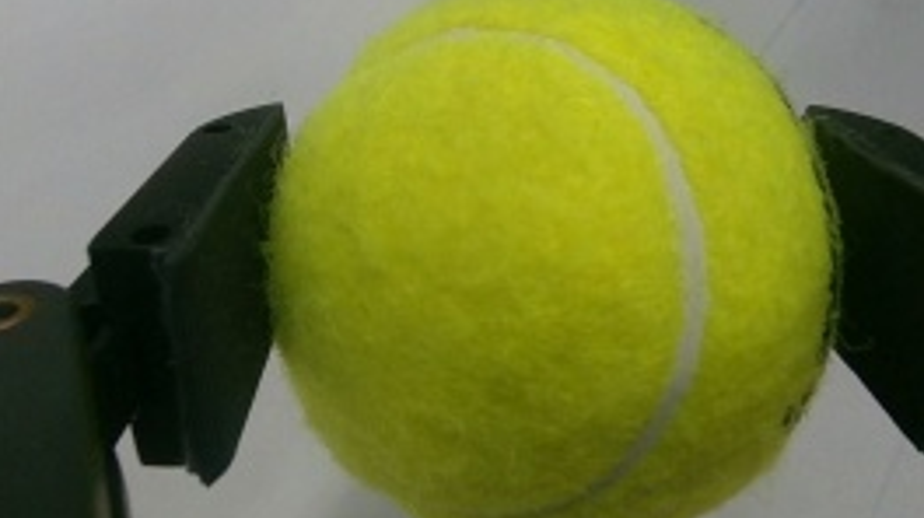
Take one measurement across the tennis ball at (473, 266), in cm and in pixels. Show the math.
True size ≈ 6.6 cm
Opposite edges: (271, 266), (831, 266)
Size in pixels = 831 − 271 = 560 px
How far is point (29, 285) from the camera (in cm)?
7.7
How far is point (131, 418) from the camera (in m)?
0.08
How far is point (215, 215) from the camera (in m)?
0.08
